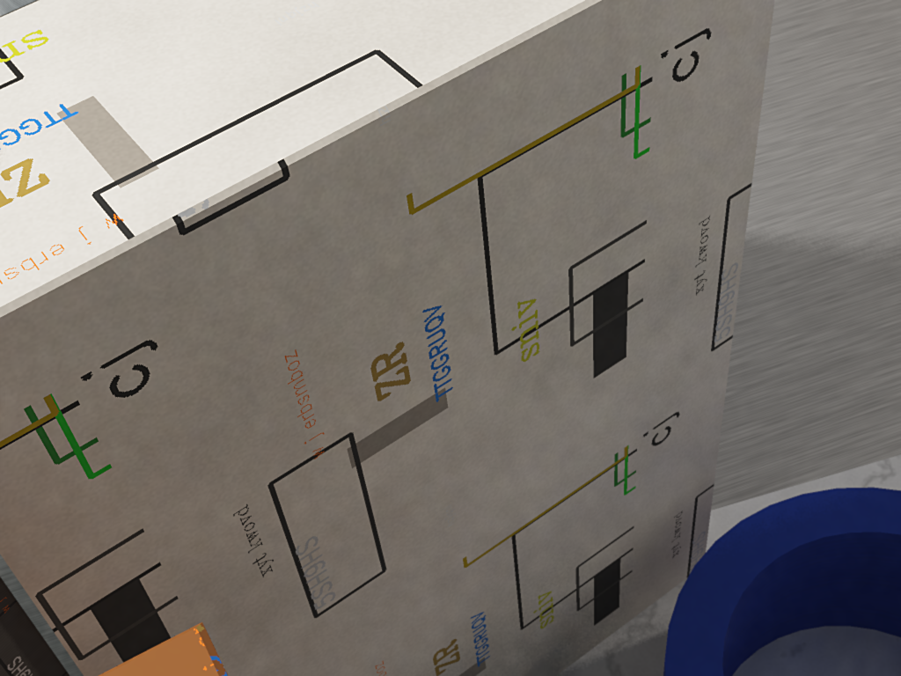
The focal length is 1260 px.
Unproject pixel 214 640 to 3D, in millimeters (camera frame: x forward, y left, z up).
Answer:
(229, 43, -55)

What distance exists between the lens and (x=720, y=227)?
251 millimetres

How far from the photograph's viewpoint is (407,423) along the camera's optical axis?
0.23 meters

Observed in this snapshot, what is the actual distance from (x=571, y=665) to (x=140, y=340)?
0.20 meters

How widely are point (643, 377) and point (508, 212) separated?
76 millimetres

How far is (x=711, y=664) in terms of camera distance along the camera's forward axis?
0.29 m

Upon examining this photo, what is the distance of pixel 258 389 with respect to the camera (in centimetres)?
19.5

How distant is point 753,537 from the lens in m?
0.31

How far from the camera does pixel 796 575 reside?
318 millimetres

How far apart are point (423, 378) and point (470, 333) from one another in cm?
1.1

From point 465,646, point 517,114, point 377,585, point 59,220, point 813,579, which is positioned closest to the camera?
point 59,220

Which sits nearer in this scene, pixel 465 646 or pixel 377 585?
pixel 377 585

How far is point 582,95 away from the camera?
0.20m

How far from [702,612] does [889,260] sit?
185mm

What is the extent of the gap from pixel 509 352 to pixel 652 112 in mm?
50

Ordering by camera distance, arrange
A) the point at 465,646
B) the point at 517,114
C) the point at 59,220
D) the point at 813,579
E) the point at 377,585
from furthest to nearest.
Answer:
the point at 813,579
the point at 465,646
the point at 377,585
the point at 517,114
the point at 59,220

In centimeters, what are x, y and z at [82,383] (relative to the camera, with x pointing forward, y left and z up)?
(17.2, 5.0, -0.6)

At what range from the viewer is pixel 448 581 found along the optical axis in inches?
10.65

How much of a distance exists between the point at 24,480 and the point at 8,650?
38mm

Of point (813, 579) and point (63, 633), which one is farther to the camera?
point (813, 579)

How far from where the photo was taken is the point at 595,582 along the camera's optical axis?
1.045 ft

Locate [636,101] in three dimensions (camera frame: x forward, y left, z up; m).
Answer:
(0.209, -0.031, 0.039)
